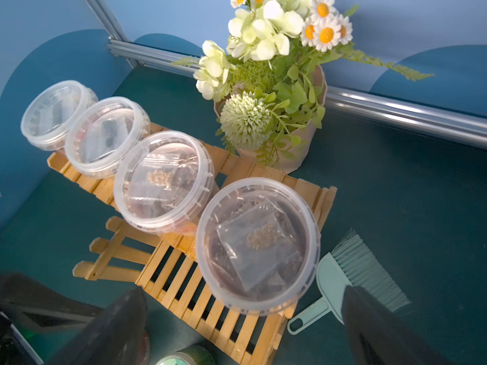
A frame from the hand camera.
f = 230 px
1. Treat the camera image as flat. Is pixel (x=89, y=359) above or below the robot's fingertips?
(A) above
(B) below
B
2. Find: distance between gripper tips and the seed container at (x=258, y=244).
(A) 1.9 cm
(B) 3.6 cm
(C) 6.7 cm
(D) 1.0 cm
B
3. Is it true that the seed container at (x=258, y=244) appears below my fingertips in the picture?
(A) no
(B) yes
A
